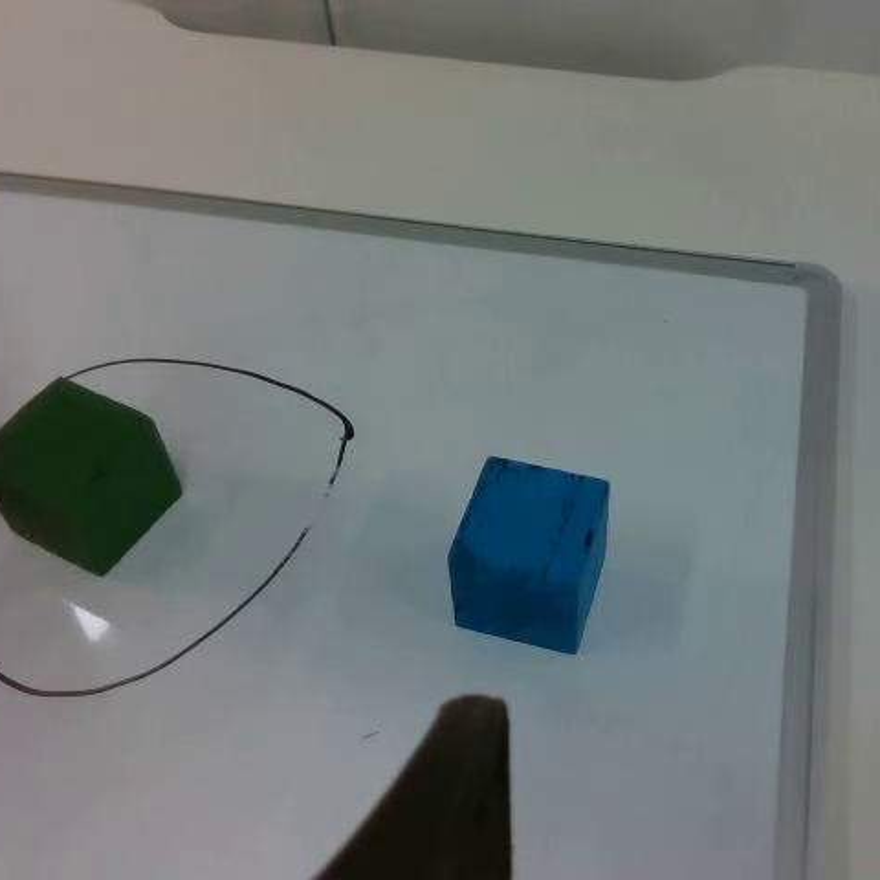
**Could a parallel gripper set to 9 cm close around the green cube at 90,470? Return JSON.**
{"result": true}

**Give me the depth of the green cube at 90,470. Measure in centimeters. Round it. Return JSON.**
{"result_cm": 42}

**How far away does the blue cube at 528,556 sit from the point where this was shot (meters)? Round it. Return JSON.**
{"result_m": 0.39}

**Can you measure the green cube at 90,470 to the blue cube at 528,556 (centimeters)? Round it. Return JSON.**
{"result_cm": 17}

